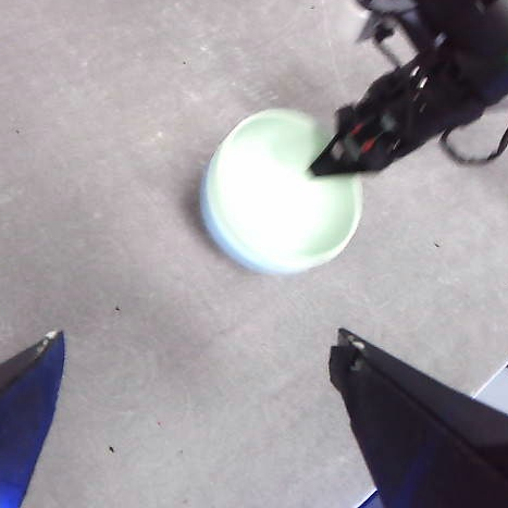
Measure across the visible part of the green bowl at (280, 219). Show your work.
Actual size ≈ 14.8 cm
Opposite edges: (231, 133), (325, 262)
Apparent size = √((325 - 231)² + (262 - 133)²) = 160 px
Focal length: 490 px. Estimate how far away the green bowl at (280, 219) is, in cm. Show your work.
Distance from the camera = focal length · actual size / apparent size = 490 · 14.8 / 160 = 45.3 cm
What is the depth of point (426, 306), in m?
0.508
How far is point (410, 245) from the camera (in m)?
0.543
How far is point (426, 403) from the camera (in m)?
0.090
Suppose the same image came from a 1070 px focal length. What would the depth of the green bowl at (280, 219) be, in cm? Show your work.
Distance from the camera = focal length · actual size / apparent size = 1070 · 14.8 / 160 = 99.0 cm
